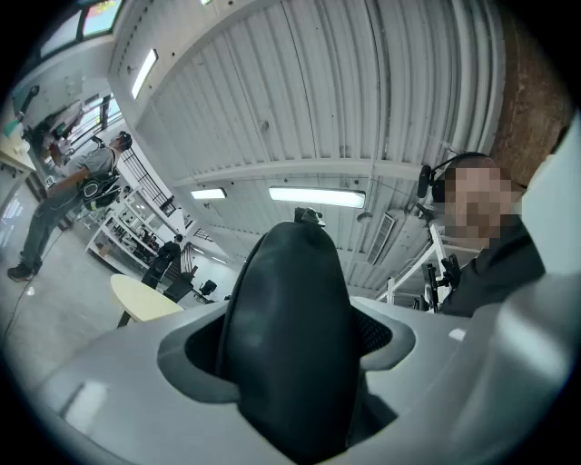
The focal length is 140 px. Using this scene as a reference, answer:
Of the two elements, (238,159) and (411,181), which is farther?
(238,159)

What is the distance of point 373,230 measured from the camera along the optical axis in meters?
2.120

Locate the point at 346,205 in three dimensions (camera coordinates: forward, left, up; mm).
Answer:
(1507, -655, 302)

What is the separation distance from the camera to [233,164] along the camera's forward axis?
2.126 m

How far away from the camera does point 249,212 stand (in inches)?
122.75

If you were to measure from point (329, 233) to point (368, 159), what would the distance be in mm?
1565

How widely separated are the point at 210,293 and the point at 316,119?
7.567 metres

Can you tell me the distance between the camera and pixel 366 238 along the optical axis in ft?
7.681

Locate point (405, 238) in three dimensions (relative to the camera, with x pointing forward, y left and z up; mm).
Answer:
(1564, -1594, -93)

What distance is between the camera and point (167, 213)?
7623mm

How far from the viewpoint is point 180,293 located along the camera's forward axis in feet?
6.064

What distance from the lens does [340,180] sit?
1697mm

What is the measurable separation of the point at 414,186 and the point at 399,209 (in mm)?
396

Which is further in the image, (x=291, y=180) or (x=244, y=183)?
(x=244, y=183)

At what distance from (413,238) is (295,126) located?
2.099 metres

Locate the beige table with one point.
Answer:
(146, 298)

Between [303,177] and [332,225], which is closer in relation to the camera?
[303,177]

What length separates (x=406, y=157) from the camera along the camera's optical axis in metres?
1.126
